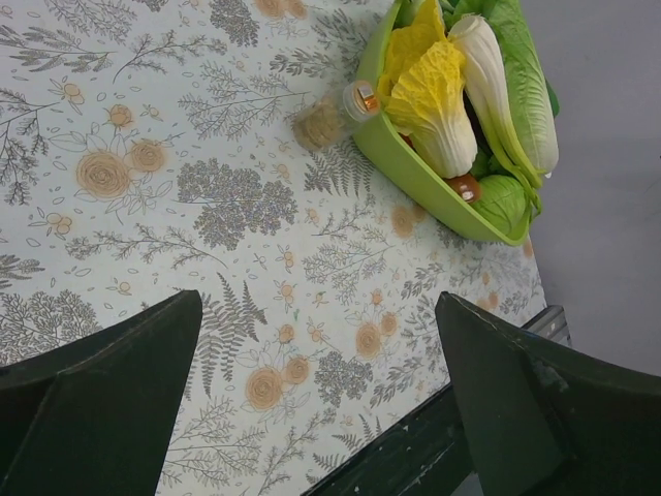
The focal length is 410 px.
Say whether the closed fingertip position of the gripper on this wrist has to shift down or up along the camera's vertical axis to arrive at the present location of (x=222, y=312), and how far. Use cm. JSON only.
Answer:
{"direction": "down", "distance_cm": 3.8}

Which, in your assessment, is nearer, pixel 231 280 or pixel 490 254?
pixel 231 280

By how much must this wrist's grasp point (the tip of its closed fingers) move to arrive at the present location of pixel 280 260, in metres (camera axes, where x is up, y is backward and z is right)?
(0.008, -0.273, -0.042)

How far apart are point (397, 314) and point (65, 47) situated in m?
0.438

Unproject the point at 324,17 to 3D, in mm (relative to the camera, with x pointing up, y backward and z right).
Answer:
(304, -522, 3)

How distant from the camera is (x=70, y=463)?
0.074 meters

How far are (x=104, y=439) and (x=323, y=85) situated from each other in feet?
1.593

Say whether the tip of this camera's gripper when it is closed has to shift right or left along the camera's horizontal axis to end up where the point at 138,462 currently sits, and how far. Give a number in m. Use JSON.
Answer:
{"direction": "left", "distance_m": 0.045}

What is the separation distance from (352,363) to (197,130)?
0.297 meters

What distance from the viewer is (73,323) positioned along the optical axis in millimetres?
300

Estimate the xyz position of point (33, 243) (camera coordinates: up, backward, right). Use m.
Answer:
(0.006, -0.292, -0.211)

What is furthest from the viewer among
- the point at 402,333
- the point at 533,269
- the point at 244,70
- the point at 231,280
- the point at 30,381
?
the point at 533,269

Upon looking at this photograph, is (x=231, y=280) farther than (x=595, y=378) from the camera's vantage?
Yes

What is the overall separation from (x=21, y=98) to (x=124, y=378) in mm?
310

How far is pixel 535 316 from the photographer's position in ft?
2.517

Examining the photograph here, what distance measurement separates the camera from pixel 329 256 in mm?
465

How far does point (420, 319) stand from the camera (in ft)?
1.799

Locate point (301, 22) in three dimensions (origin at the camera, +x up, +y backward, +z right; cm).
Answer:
(28.1, -49.3, -2.6)

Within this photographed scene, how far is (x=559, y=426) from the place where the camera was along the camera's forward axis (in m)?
0.073

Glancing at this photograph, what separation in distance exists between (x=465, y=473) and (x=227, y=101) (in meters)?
0.567

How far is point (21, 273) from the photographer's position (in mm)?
285

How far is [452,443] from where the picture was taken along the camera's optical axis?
0.553 m

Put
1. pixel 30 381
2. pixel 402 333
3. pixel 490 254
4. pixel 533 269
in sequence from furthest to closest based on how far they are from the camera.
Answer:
1. pixel 533 269
2. pixel 490 254
3. pixel 402 333
4. pixel 30 381

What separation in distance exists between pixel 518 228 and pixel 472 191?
0.121 m

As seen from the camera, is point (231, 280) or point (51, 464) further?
point (231, 280)

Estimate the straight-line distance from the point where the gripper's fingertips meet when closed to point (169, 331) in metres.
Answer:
0.053

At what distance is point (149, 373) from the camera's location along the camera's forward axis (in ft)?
0.351
